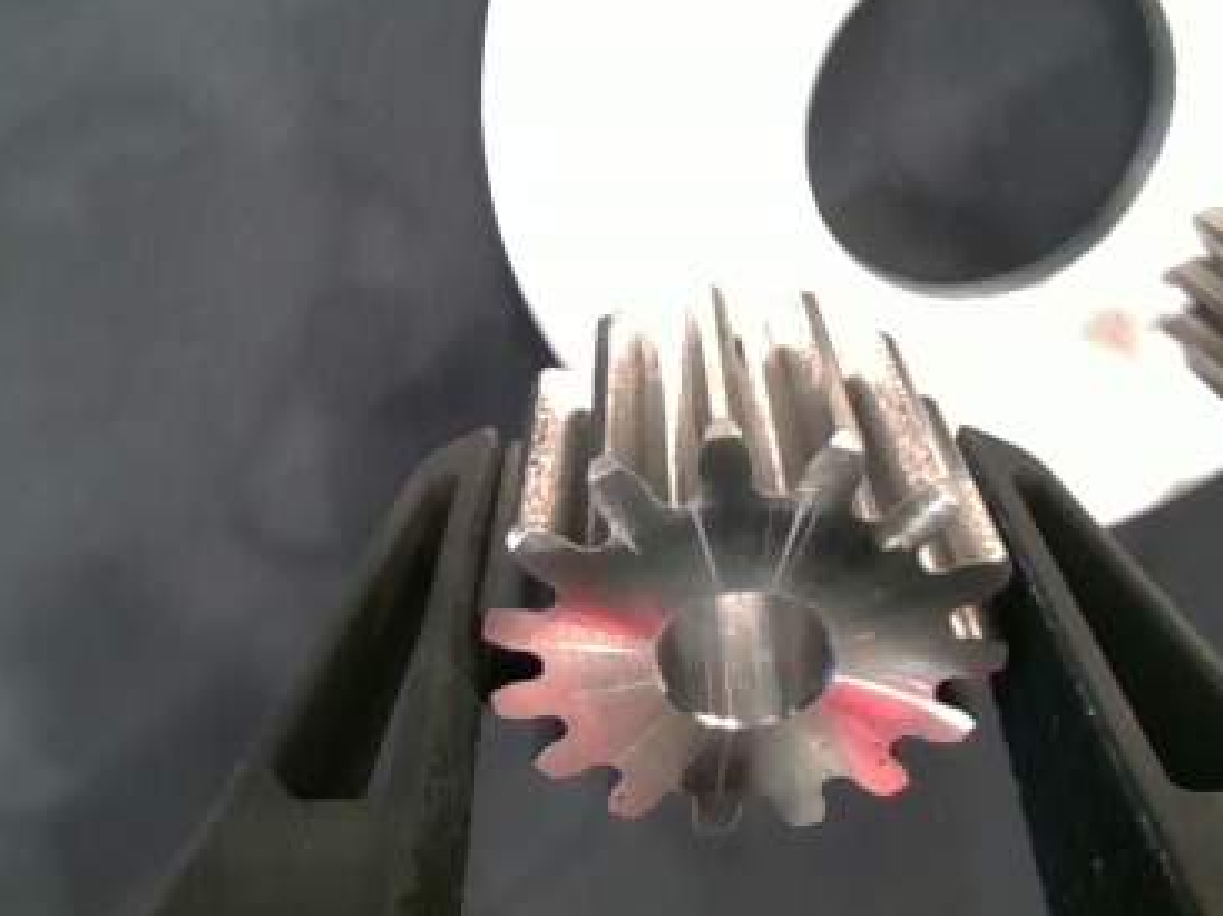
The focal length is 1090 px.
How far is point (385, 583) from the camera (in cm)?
9.6
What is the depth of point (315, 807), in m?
0.075
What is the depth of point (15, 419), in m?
0.182
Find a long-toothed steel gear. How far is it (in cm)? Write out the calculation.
Location: (753, 529)
Edges: (515, 556), (1006, 573)
Apparent size = sqrt((1006 - 515)^2 + (573 - 556)^2) = 491 px
Real size ≈ 4.3 cm
Depth = focal length * real size / apparent size = 1090 * 4.3 / 491 = 9.5 cm
